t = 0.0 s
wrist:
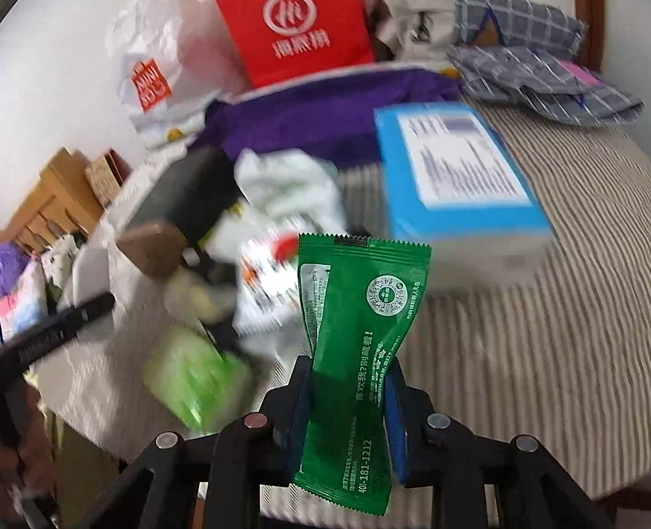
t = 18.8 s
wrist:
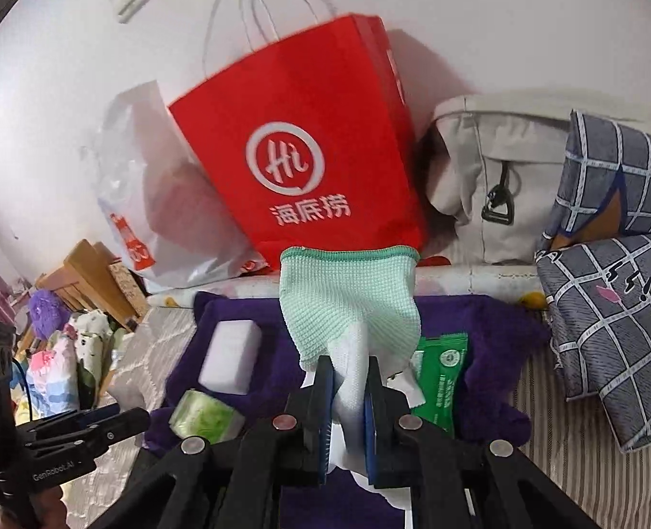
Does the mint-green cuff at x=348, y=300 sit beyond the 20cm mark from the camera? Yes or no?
No
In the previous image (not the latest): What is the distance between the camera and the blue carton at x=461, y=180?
About 15.9cm
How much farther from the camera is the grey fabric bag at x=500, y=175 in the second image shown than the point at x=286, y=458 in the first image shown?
17.1cm
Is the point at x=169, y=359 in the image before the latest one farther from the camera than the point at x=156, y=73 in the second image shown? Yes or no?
No
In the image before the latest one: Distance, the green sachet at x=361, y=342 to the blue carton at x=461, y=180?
About 11.8cm
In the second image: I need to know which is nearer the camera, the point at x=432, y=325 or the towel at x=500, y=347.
The towel at x=500, y=347
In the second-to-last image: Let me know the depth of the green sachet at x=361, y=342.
About 10.6cm
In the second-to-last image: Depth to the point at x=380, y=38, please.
About 39.5cm
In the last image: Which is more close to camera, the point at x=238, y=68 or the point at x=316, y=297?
The point at x=316, y=297
